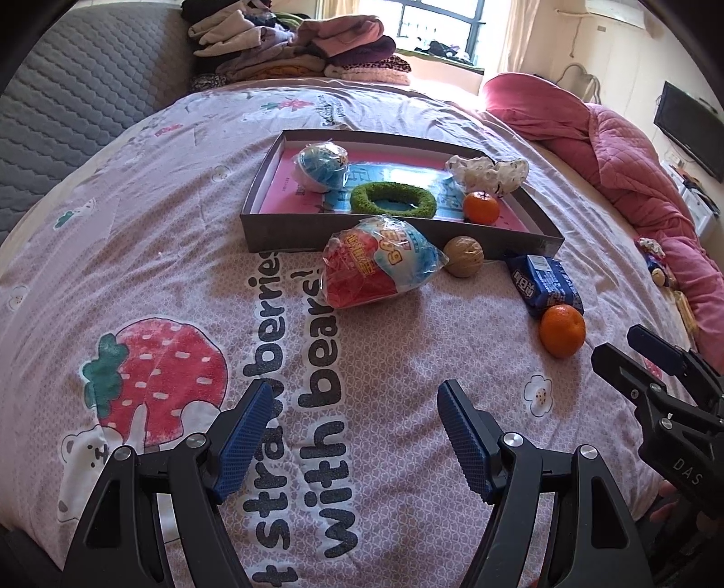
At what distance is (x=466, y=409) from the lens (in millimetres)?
91

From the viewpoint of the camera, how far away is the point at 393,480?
0.117m

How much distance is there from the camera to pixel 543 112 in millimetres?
553

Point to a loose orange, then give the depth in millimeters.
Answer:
(562, 330), 158 millimeters

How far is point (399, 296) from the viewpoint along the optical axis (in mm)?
181

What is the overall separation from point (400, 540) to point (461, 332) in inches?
5.05

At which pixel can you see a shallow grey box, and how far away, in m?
[294,234], 0.198 m

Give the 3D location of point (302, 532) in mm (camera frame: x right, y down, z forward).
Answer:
(-25, 102, 97)

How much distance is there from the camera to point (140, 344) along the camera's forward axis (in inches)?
5.42

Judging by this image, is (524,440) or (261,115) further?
(261,115)

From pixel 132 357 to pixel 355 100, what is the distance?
677 mm

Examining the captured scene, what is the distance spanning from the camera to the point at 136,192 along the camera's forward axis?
24.6cm

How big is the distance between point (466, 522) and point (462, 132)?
0.649m

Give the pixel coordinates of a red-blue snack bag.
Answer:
(380, 267)

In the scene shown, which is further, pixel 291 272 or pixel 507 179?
pixel 507 179

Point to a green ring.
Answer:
(392, 199)

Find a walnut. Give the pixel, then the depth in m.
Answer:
[463,256], 0.193 m

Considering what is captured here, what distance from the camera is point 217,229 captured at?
0.707 ft

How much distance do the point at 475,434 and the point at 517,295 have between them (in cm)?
16.8

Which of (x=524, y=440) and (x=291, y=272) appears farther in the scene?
(x=291, y=272)

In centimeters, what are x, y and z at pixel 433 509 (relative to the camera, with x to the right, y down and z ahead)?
(3.7, 9.8, 10.8)

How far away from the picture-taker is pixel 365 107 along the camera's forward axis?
498 mm

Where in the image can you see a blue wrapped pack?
(545, 283)
